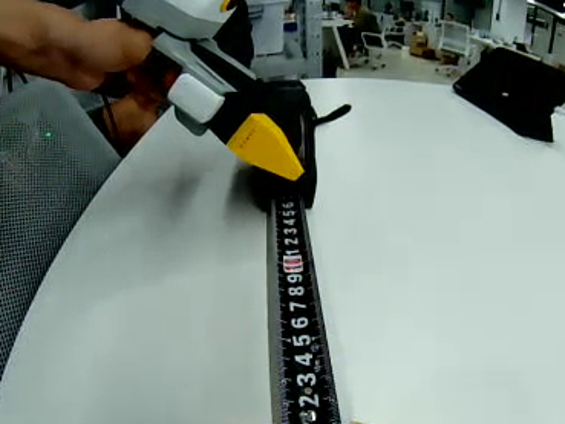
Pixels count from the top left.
how far away is the surface at x=123, y=37 from the surface at x=137, y=192
15.1 cm or so.

Which one is closer up, the surface at x=443, y=198 or the surface at x=524, y=319?
Pretty sure it's the surface at x=524, y=319.

What's the depth to the surface at x=123, y=37?
17.7 cm.

What distance separates the surface at x=143, y=274 from the camera?
Maybe 19.7 cm.

